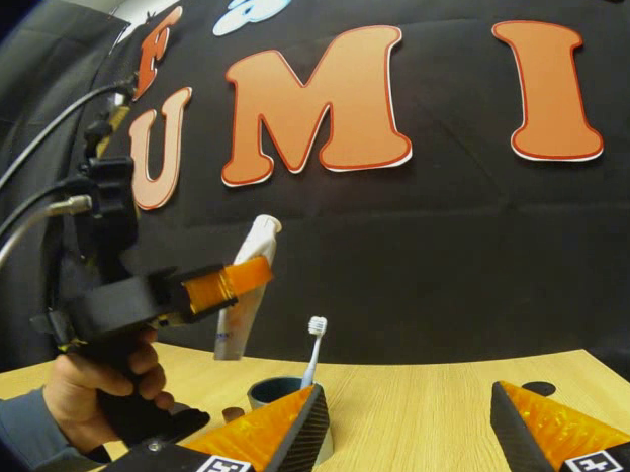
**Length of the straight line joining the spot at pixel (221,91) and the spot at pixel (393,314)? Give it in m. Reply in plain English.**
Measured point to point, the spot at pixel (221,91) and the spot at pixel (393,314) are 0.613 m apart.

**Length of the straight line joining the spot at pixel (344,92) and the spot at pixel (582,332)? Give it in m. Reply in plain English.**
Measured point to point, the spot at pixel (344,92) and the spot at pixel (582,332) are 0.622 m apart.

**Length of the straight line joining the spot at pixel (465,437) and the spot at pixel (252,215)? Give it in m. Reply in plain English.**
Measured point to point, the spot at pixel (465,437) and the spot at pixel (252,215) are 0.524 m apart.

